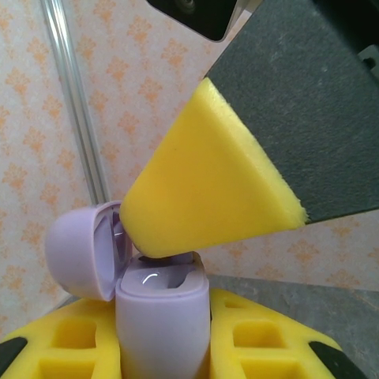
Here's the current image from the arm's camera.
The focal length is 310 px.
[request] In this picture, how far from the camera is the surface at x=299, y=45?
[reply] approx. 2.5 inches
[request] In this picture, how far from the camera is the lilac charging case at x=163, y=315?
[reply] approx. 2.2 inches
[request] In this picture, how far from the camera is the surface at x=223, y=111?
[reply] approx. 2.4 inches
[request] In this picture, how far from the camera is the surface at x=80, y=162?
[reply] approx. 29.9 inches
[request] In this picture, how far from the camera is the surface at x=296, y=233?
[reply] approx. 25.3 inches
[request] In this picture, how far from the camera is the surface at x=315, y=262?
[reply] approx. 25.5 inches
